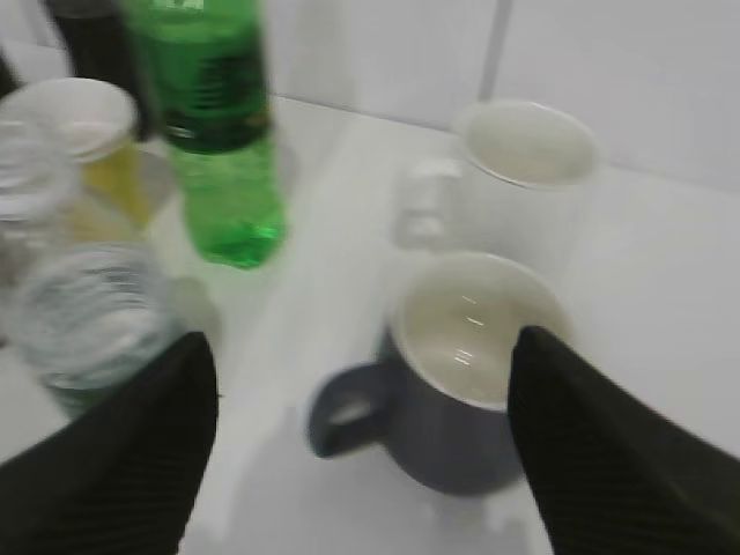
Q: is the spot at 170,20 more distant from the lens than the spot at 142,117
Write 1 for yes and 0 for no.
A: 0
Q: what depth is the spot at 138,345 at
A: 20.6 centimetres
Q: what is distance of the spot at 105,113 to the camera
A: 32.6 centimetres
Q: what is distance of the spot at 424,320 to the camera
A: 26.5 centimetres
